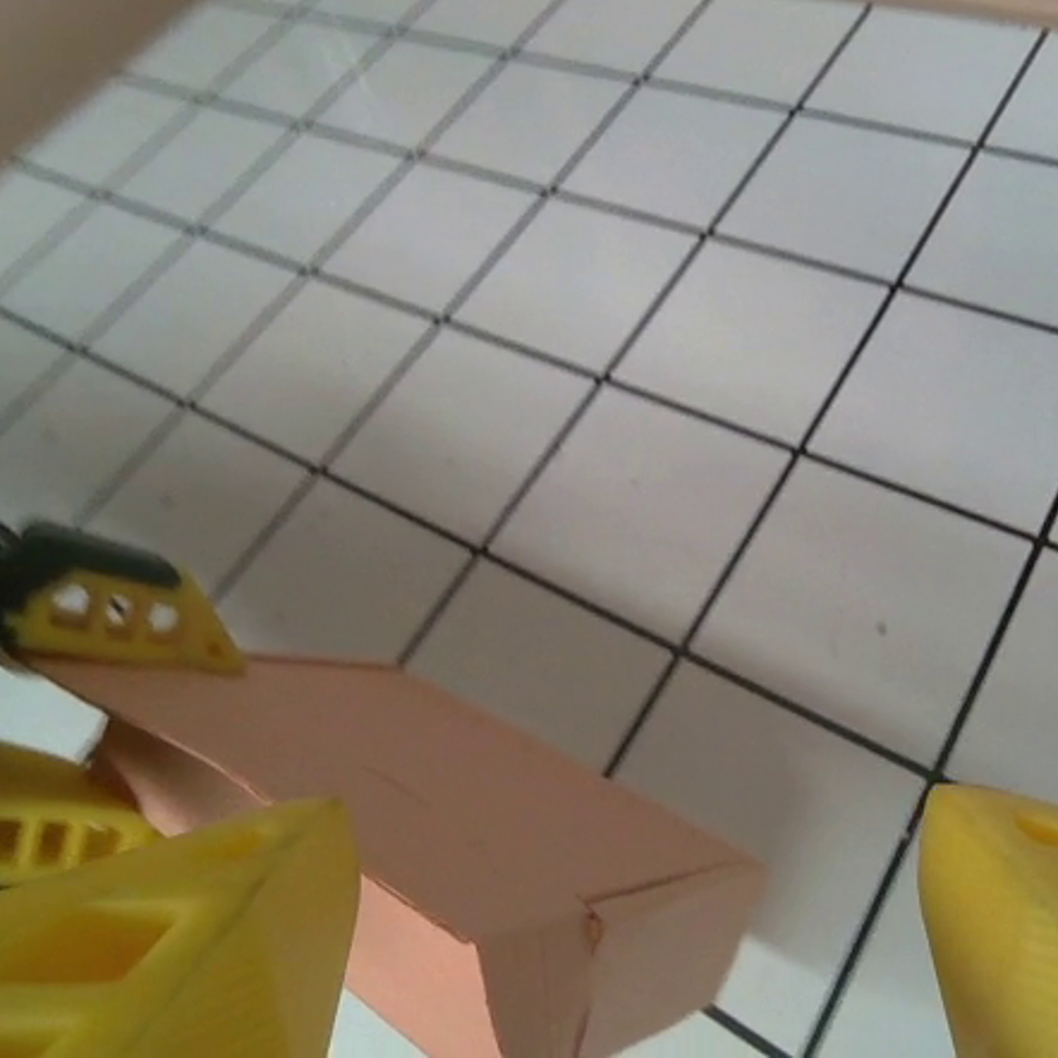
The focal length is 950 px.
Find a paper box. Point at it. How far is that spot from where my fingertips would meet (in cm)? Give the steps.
Where the fingertips would meet: at (633, 842), depth ≈ 9.3 cm
Paper box: at (551, 915), depth ≈ 16.8 cm
Ahead = object depth - fingertip depth = 16.8 - 9.3 = 7.5 cm
Right of the fingertips ≈ -1.3 cm
Down from the fingertips ≈ 4.1 cm
Total distance = √(ahead² + right² + down²) = √(7.5² + (-1.3)² + 4.1²) = 8.6 cm
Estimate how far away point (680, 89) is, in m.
0.543
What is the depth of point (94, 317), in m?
0.547
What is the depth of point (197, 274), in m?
0.547
